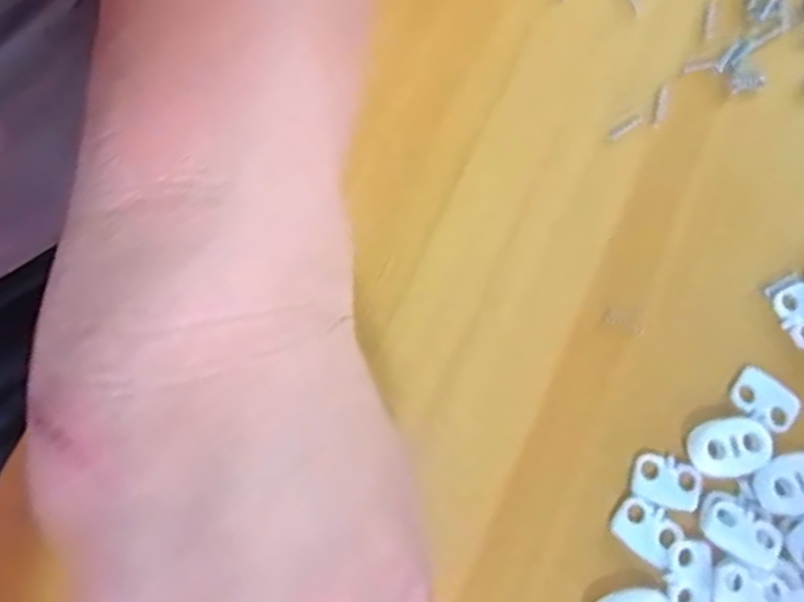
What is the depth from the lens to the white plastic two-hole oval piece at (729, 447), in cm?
20.2
